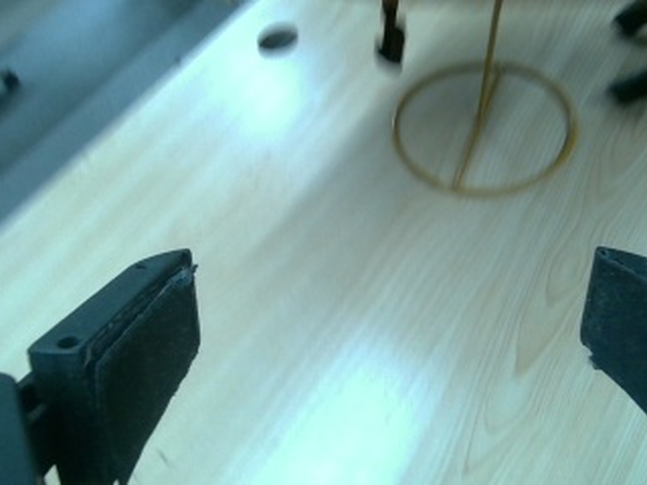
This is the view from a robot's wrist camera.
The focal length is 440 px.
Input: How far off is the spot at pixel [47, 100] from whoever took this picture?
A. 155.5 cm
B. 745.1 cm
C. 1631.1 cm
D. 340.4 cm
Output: A
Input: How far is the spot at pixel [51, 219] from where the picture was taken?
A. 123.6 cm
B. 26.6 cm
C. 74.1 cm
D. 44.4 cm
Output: D
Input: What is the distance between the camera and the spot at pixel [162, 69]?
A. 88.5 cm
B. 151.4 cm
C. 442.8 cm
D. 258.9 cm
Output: B
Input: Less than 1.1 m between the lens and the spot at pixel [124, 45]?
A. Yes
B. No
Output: B
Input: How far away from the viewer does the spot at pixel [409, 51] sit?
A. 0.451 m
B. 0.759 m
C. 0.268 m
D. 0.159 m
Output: A
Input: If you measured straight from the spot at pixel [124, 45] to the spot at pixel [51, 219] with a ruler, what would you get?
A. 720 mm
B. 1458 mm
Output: B
